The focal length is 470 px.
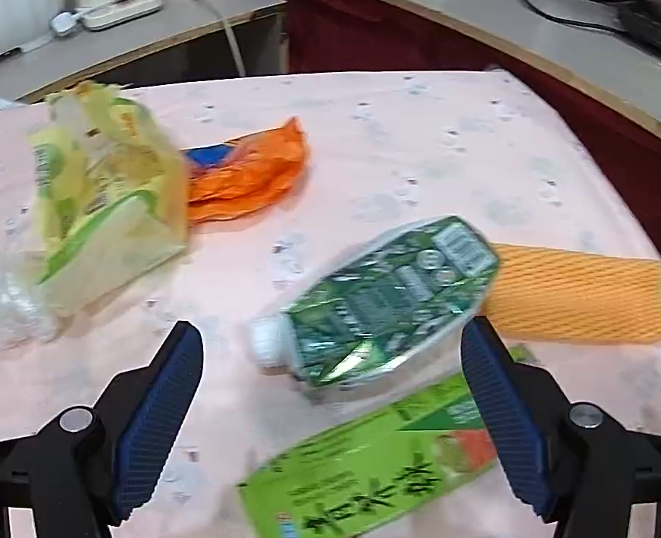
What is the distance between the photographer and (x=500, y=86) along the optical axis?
453 millimetres

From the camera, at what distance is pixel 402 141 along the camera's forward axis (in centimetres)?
38.5

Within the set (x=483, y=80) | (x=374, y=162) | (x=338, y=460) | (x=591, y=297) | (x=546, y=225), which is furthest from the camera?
(x=483, y=80)

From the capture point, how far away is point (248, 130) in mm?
392

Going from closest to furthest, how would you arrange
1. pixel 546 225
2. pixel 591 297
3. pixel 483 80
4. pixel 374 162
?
pixel 591 297
pixel 546 225
pixel 374 162
pixel 483 80

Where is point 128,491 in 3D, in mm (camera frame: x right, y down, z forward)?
(-34, 40, 69)

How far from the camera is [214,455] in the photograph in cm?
22.2

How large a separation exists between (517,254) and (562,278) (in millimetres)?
35

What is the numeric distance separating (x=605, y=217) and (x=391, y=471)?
0.880ft

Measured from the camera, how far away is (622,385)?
0.795ft

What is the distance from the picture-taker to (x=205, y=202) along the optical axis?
0.320m

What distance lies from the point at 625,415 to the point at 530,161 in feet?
0.760

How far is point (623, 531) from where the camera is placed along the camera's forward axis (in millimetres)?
50

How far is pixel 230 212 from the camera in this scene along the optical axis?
1.032 ft

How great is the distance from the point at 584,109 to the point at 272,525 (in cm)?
51.5

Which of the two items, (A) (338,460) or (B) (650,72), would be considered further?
(B) (650,72)

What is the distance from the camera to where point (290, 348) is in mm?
229

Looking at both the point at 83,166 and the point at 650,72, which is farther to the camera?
the point at 650,72

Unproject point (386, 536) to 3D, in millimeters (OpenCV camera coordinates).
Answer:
(26, 131, 199)

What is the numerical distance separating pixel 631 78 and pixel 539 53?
0.125 metres

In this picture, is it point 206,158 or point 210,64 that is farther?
point 210,64

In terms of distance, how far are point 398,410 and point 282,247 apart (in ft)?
0.452

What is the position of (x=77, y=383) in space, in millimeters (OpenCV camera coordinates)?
(-146, 72, 239)
